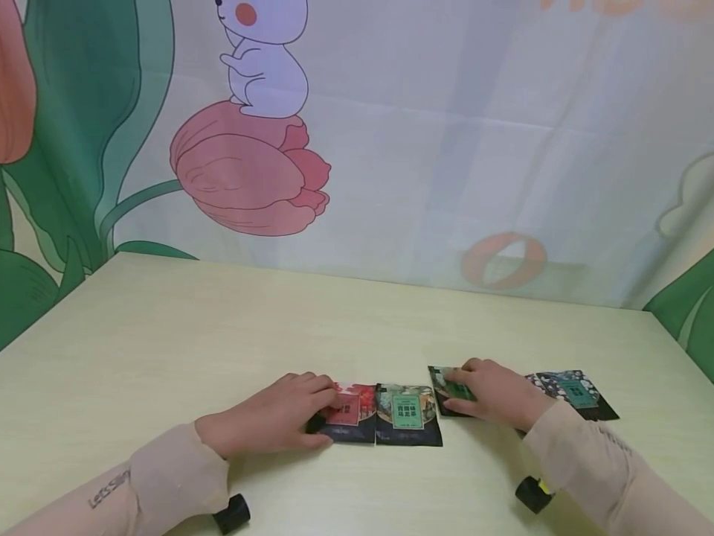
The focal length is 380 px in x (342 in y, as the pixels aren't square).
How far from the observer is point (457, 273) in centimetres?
67.7

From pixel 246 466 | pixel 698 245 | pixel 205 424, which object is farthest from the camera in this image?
pixel 698 245

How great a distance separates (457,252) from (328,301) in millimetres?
238

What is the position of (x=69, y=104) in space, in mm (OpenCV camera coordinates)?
(-385, -244, 548)

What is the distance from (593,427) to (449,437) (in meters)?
0.164

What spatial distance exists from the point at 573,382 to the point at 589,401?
0.034m

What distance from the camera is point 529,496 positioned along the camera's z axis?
362 millimetres

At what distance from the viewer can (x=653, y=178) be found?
0.545 meters

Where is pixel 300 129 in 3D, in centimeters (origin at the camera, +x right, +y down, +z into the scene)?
(-7.7, -21.4, 54.5)

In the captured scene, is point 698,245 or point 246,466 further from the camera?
point 698,245

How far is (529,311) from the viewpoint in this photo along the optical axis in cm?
67.3

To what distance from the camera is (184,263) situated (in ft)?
2.325

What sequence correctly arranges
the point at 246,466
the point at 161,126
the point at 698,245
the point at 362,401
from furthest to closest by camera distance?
the point at 698,245 → the point at 161,126 → the point at 362,401 → the point at 246,466

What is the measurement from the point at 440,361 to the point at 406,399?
9.4cm

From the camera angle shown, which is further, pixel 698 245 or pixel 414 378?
pixel 698 245

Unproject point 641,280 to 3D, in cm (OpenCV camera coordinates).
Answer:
(52.1, 2.5, 66.6)

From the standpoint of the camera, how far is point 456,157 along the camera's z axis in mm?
553

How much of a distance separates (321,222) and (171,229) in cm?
26.1

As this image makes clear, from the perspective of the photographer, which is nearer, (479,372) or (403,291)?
(479,372)

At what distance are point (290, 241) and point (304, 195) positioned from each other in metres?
0.103

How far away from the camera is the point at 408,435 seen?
446mm

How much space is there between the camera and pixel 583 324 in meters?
0.658

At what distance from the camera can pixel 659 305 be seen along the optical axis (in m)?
0.699
